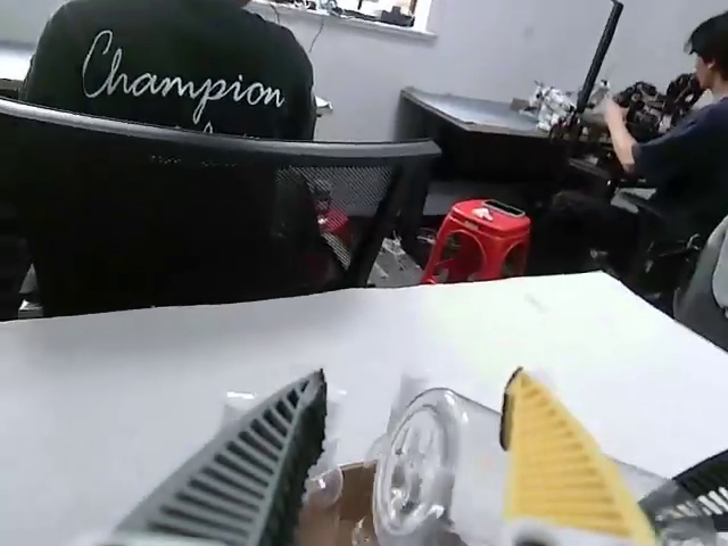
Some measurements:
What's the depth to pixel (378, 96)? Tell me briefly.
2.28 m, roughly.

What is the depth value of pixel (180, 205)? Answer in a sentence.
It's 0.55 m away.

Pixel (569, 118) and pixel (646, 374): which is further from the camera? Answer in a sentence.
Pixel (569, 118) is deeper.

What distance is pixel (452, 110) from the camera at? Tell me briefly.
2.13 m.

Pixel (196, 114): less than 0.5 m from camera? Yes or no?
no

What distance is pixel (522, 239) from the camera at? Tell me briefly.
1.81 m.

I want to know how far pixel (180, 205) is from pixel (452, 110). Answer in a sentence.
The distance is about 1.78 m.

